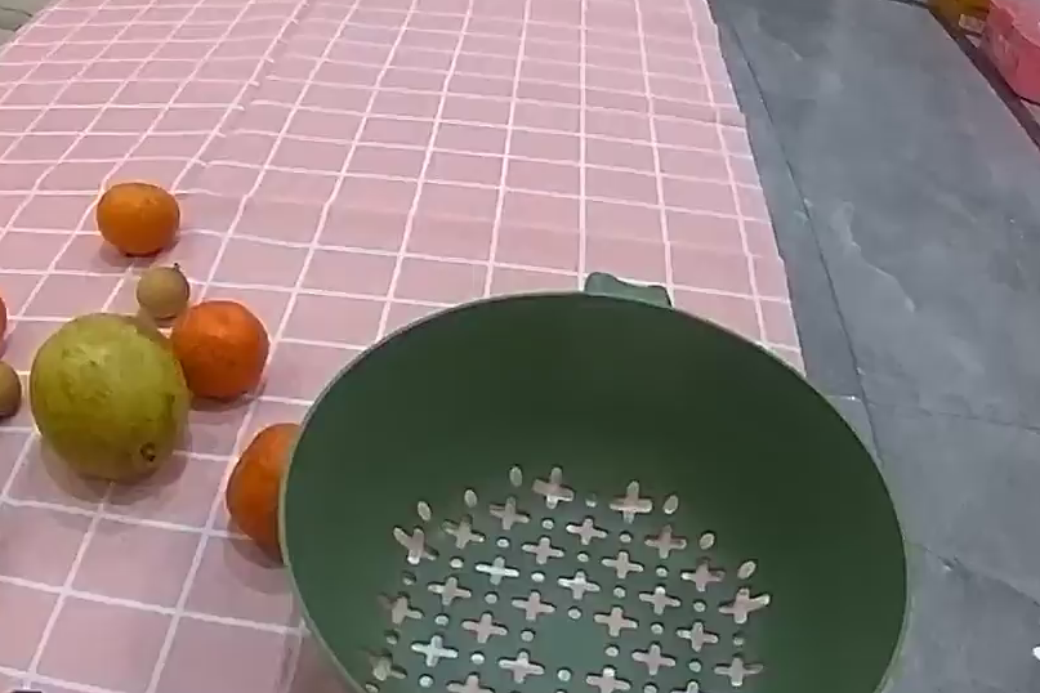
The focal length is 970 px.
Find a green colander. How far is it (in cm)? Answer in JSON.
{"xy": [562, 517], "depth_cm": 38.1}
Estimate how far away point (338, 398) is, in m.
0.317
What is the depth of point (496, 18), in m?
0.716
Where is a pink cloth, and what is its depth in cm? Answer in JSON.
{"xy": [397, 103], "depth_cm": 61.2}
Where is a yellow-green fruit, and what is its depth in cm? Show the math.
Position in the image: (111, 401)
Edges: (39, 349), (176, 446)
Apparent size = √((176 - 39)² + (446 - 349)²) = 168 px
True size ≈ 6.8 cm
Depth = focal length · true size / apparent size = 970 · 6.8 / 168 = 39.3 cm
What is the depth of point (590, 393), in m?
0.369
